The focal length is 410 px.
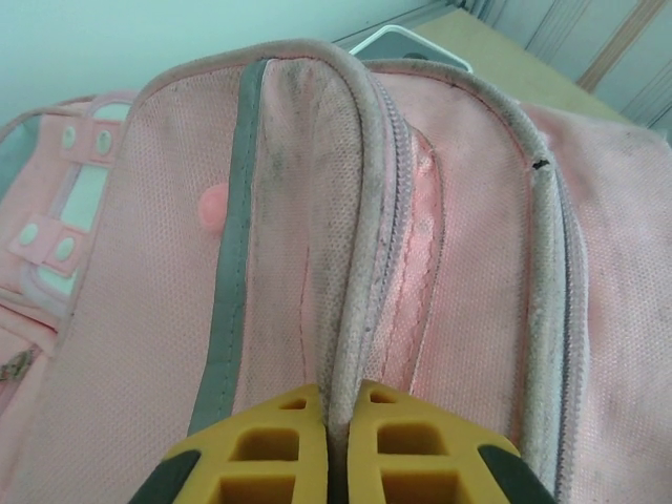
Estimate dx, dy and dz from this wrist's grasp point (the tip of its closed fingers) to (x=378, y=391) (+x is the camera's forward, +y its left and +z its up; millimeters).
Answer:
(-9, -7, 6)

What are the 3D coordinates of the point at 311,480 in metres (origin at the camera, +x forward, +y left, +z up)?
(0.057, 0.003, -0.032)

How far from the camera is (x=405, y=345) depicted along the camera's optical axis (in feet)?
0.351

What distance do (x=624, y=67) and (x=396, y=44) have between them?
1.329 ft

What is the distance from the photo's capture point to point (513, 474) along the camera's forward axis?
0.185 feet

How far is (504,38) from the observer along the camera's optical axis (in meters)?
0.679

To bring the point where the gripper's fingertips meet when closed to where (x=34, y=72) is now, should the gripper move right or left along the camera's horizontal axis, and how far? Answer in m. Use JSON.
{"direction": "left", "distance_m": 0.269}

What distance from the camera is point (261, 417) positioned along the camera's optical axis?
74mm

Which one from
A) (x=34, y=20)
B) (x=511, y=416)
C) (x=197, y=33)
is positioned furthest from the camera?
(x=197, y=33)

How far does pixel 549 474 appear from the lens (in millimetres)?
92

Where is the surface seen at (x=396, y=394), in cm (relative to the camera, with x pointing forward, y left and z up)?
(8.2, -1.3, -2.8)

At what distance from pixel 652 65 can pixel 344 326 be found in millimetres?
769

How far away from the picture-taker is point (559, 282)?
101 mm

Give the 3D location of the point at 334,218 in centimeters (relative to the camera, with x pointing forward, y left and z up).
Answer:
(8.5, 0.0, 0.7)

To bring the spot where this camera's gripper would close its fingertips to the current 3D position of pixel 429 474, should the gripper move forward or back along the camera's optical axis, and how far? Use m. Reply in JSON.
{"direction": "back", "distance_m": 0.034}

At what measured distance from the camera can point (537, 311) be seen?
0.100m

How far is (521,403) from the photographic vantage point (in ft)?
0.318

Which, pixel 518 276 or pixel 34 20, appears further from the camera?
pixel 34 20

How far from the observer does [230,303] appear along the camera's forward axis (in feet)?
0.439

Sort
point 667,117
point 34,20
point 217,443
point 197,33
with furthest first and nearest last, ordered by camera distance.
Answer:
point 667,117 → point 197,33 → point 34,20 → point 217,443

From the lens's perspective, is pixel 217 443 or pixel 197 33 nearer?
pixel 217 443

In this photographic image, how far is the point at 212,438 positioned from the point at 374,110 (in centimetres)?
7.1

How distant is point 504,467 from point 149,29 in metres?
0.485

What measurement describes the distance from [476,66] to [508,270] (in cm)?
60.4

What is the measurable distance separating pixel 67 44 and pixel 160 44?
0.303 ft

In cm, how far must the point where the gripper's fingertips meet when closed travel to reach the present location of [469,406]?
3.4
